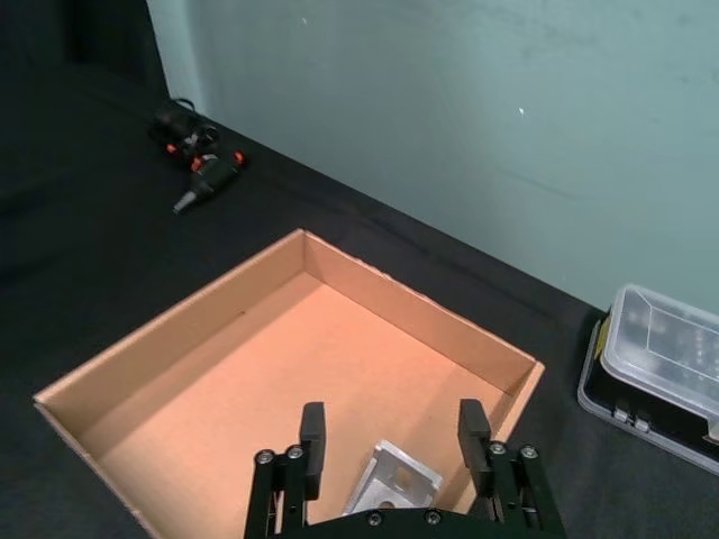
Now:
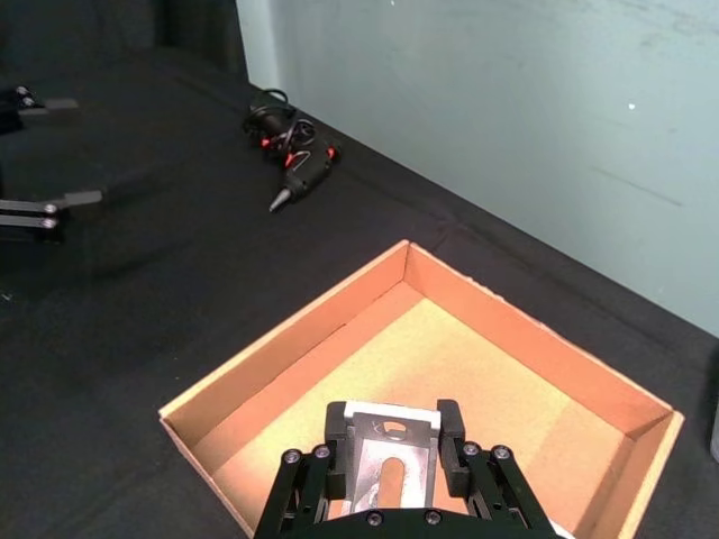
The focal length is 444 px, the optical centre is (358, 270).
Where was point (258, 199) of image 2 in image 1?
[165, 202]
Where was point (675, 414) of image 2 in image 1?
[537, 364]
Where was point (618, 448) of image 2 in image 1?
[496, 404]
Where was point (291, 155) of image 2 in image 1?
[197, 159]
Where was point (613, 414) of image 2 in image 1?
[493, 374]
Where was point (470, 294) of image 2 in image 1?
[362, 276]
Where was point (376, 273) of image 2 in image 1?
[272, 261]
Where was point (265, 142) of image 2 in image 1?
[171, 147]
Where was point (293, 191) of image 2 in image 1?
[199, 193]
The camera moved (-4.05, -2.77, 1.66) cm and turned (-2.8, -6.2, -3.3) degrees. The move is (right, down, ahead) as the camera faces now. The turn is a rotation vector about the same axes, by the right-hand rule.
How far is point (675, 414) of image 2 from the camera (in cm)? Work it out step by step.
Match in image 1: (537, 364)
Lens distortion: small
Without the rotation = (537, 364) rotated by (2.8, 6.2, 3.3) degrees = (588, 358)
Parallax in x = 588 − 675 = -87 px
Pixels from centre = 588 − 358 = 230 px
Depth = (focal length × move right − pixels from centre × move ahead) ÷ parallax = (444 × (-4.05) − 230 × 1.66) ÷ (-87) = (-1798.2 − 381.8) ÷ (-87) = -2180 ÷ (-87) = 25.1 cm
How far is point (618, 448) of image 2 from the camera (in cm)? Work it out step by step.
Match in image 1: (496, 404)
Lens distortion: small
Without the rotation = (496, 404) rotated by (2.8, 6.2, 3.3) degrees = (541, 395)
Parallax in x = 541 − 618 = -77 px
Pixels from centre = 541 − 358 = 183 px
Depth = (focal length × move right − pixels from centre × move ahead) ÷ parallax = (444 × (-4.05) − 183 × 1.66) ÷ (-77) = (-1798.2 − 303.78) ÷ (-77) = -2101.98 ÷ (-77) = 27.3 cm
